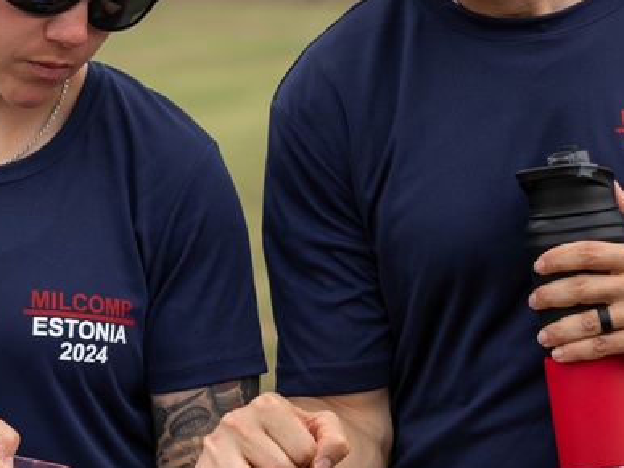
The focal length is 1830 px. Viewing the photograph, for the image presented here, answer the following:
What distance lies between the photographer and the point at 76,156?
3.32 meters

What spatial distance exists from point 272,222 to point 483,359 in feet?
1.57

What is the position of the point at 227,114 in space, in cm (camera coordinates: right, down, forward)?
(-99, -139, 2144)

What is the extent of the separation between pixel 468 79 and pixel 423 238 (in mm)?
295

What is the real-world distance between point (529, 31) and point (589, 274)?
21.4 inches

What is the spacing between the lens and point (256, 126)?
2040 cm

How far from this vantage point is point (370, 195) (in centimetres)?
328

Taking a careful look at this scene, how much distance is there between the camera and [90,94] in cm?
339

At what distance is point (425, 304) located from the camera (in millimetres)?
3244

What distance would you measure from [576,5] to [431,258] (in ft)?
1.69

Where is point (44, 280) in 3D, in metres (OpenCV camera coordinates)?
(-0.47, 0.08, 3.21)

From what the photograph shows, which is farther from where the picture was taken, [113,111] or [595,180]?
[113,111]

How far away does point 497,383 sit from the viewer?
126 inches

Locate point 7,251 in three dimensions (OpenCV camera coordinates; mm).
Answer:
(-534, 31, 3222)

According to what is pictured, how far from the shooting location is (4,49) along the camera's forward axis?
327 centimetres

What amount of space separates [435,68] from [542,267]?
53 cm

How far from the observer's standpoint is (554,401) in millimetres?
2996

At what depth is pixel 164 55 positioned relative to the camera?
29.9 metres

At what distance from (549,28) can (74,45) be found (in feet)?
2.76
